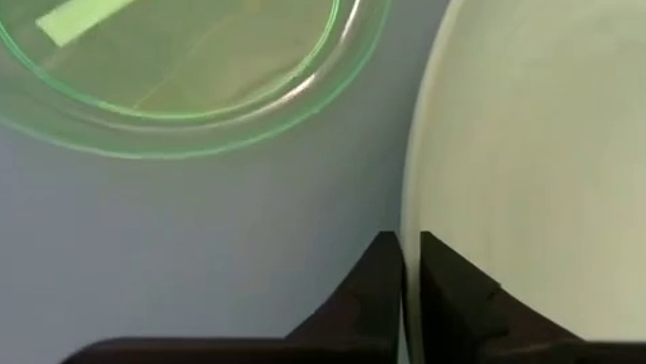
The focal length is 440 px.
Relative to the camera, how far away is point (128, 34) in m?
0.16

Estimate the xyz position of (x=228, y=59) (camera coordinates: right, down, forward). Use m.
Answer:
(-0.034, -0.044, 0.160)

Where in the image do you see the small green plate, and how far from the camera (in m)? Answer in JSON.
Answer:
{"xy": [175, 26], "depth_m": 0.161}

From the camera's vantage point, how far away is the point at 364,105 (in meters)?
0.16

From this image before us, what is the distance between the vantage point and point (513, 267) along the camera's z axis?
13.0cm

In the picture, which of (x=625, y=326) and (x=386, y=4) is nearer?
(x=625, y=326)

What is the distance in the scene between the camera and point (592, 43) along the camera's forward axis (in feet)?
0.44

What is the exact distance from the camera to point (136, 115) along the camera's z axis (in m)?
0.15

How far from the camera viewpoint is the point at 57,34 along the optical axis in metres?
0.15

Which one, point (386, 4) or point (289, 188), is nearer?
point (289, 188)

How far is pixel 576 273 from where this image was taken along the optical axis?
0.443ft

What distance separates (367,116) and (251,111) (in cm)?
4.2

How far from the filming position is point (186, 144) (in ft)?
0.49

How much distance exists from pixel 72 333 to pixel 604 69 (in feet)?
0.61

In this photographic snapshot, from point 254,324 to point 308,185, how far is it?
0.05 m

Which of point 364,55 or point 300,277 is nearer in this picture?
point 300,277

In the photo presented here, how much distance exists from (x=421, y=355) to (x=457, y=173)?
56mm

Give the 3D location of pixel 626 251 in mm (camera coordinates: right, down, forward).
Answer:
(102, 23, 137)
